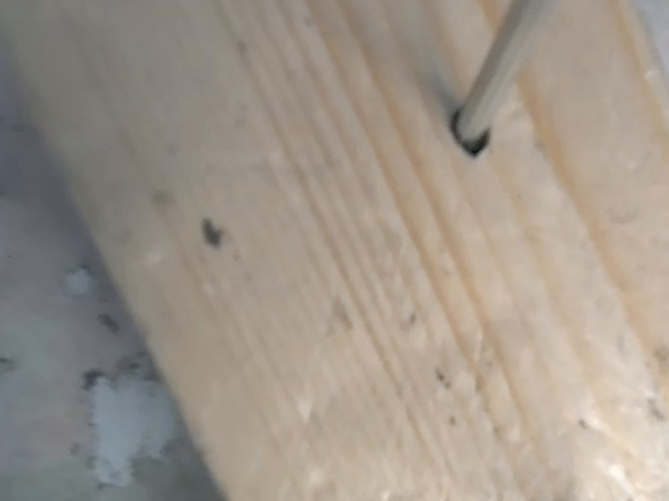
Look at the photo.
The real-world distance between the wooden board at 384,264 and the surface at 37,437 is approximately 6.7 centimetres.
The image puts the wooden board at 384,264 at a depth of 7.8 centimetres.
A straight line from the surface at 526,166 to the surface at 445,329 would be 2.6 centimetres long.
The surface at 624,225 and the surface at 569,487 sit about 3.7 centimetres from each other.
Along the camera's viewing axis, the surface at 569,487 is 7.0 centimetres out.
